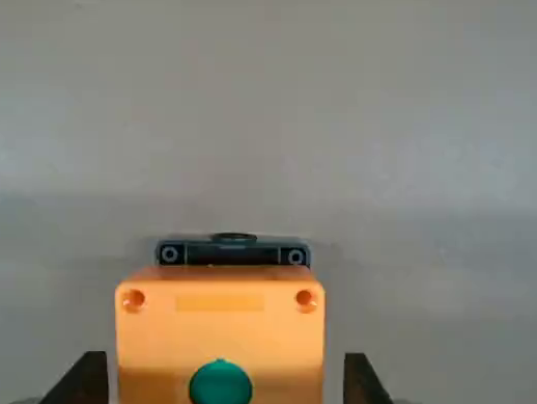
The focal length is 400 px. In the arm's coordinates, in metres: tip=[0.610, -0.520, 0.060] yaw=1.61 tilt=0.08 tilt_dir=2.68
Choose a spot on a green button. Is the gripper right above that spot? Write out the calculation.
Green button: pixel (221, 387)
Spot straight below the gripper: (228, 358)
Offset right in the image ≈ -0.002 m
Offset up in the image ≈ 0.000 m
Image right, in the arm's axes = (cos(yaw), sin(yaw)) = (cos(1.61), sin(1.61)) = (-0.039, 0.999)
Image up, in the arm's axes = (-sin(yaw), cos(yaw)) = (-0.999, -0.039)
Move = offset right × image right + offset up × image up = -0.002 × (-0.039, 0.999) + 0.000 × (-0.999, -0.039) = (0.000, -0.002) m
Target = tip + move = (0.610, -0.520) + (0.000, -0.002) = (0.610, -0.522) m
Length of the move = √(0.000² + (-0.002)²) = 0.002 m
Lined up (within 0.02 m)? 0.002 < 0.02, so yes
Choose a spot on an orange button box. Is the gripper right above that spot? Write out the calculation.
Orange button box: pixel (219, 317)
Spot straight below the gripper: (228, 358)
Offset right in the image ≈ -0.002 m
Offset up in the image ≈ 0.023 m
Image right, in the arm's axes = (cos(yaw), sin(yaw)) = (cos(1.61), sin(1.61)) = (-0.039, 0.999)
Image up, in the arm's axes = (-sin(yaw), cos(yaw)) = (-0.999, -0.039)
Move = offset right × image right + offset up × image up = -0.002 × (-0.039, 0.999) + 0.023 × (-0.999, -0.039) = (-0.023, -0.003) m
Target = tip + move = (0.610, -0.520) + (-0.023, -0.003) = (0.587, -0.523) m
Length of the move = √((-0.023)² + (-0.003)²) = 0.023 m
Lined up (within 0.02 m)? 0.023 ≥ 0.02, so no
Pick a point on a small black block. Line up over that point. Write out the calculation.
Small black block: pixel (232, 254)
Spot straight below the gripper: (228, 358)
Offset right in the image ≈ 0.001 m
Offset up in the image ≈ 0.037 m
Image right, in the arm's axes = (cos(yaw), sin(yaw)) = (cos(1.61), sin(1.61)) = (-0.039, 0.999)
Image up, in the arm's axes = (-sin(yaw), cos(yaw)) = (-0.999, -0.039)
Move = offset right × image right + offset up × image up = 0.001 × (-0.039, 0.999) + 0.037 × (-0.999, -0.039) = (-0.037, 0.000) m
Target = tip + move = (0.610, -0.520) + (-0.037, 0.000) = (0.573, -0.520) m
Length of the move = √((-0.037)² + 0.000²) = 0.037 m
Already lined up (within 0.02 m)? 0.037 ≥ 0.02, so no
